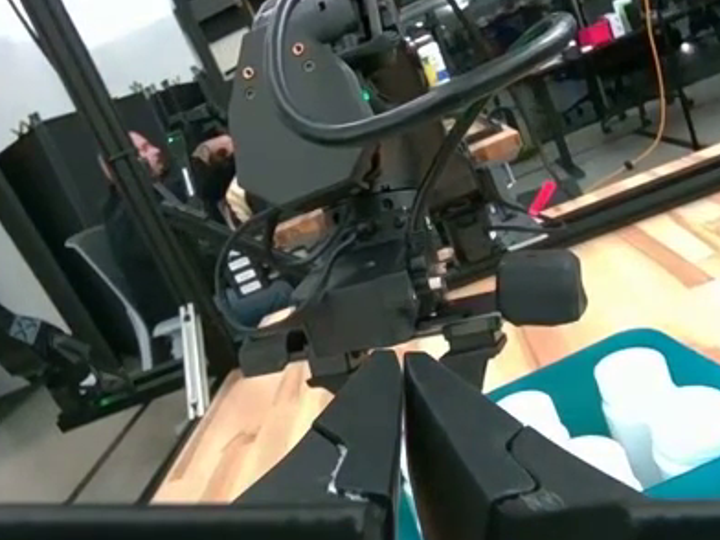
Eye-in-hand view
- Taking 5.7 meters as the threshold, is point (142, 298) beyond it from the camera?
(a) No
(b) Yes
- (a) No
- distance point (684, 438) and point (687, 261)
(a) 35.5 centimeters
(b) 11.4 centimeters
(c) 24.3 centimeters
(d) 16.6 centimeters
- (a) 35.5 centimeters
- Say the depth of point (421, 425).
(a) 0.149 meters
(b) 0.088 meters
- (b) 0.088 meters
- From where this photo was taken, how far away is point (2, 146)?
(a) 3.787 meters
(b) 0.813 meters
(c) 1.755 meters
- (a) 3.787 meters
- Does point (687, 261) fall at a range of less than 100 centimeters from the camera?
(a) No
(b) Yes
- (b) Yes
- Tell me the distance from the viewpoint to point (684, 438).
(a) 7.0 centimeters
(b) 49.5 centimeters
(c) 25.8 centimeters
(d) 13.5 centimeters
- (c) 25.8 centimeters
